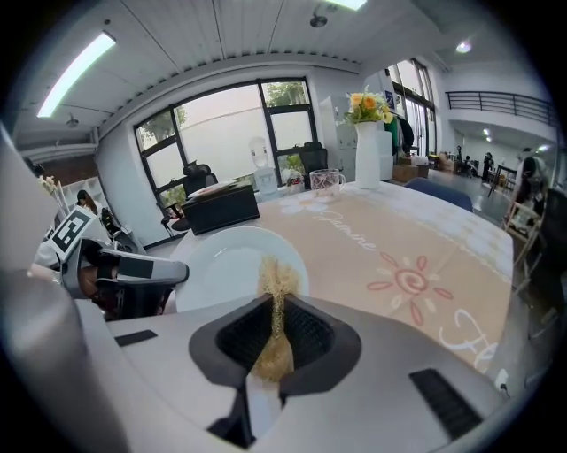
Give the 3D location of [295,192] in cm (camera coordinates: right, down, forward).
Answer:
(29.0, -68.4, 240.1)

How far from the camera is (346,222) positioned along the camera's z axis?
26.4 centimetres

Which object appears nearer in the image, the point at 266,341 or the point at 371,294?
the point at 266,341

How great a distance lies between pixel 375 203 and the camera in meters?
0.313

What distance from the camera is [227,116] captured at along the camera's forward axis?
6.320 ft

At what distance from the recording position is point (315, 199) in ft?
1.352

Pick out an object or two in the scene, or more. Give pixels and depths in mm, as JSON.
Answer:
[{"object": "plate", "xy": [221, 264], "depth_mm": 156}]

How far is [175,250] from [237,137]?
2.604 meters

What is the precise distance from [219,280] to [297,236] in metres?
0.159

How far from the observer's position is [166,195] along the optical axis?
7.284ft

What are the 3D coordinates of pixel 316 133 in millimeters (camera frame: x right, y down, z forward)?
(758, -1978, 2343)

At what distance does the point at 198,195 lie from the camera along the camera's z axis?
318 millimetres

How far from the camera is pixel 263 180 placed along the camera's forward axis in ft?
6.961

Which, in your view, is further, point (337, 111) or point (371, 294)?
point (337, 111)

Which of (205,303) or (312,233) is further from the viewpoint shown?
(312,233)

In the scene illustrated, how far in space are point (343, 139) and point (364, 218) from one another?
234.3cm

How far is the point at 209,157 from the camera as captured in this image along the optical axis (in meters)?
2.173

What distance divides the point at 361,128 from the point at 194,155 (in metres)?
2.758
